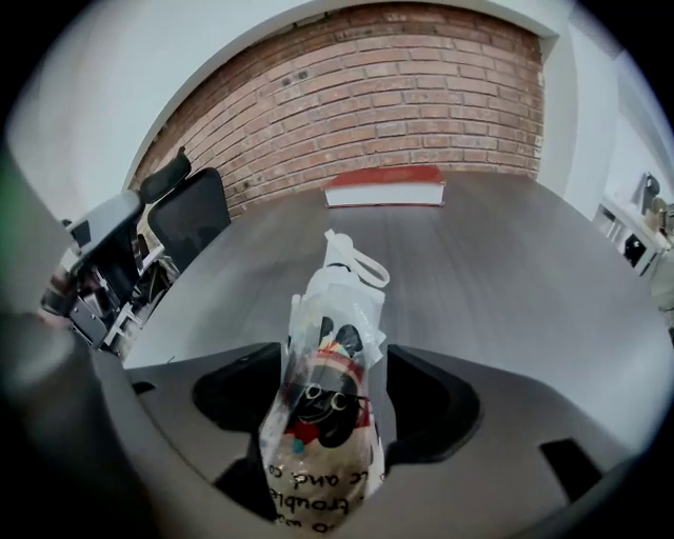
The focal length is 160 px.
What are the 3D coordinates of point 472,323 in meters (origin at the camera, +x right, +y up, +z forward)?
(0.142, -0.058, 0.131)

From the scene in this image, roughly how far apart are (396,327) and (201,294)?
0.359 meters

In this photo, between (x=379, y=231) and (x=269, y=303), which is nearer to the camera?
(x=269, y=303)

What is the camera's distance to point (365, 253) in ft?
0.797

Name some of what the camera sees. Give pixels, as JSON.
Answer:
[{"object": "umbrella", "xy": [329, 358]}]

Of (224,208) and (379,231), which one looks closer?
(379,231)

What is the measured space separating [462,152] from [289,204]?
733 mm

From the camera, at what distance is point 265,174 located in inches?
26.84

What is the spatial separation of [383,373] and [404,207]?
31.1 centimetres

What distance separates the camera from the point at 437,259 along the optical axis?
20.0 cm

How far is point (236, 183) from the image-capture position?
0.727m

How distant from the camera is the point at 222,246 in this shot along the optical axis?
1.355ft

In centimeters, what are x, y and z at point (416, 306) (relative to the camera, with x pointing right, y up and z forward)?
(8.9, -4.3, 16.2)

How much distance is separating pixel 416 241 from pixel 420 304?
11.5 cm

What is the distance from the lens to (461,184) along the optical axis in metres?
0.349

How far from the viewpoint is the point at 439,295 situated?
16.4cm

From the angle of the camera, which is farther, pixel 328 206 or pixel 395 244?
pixel 328 206

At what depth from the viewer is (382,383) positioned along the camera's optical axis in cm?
12.9
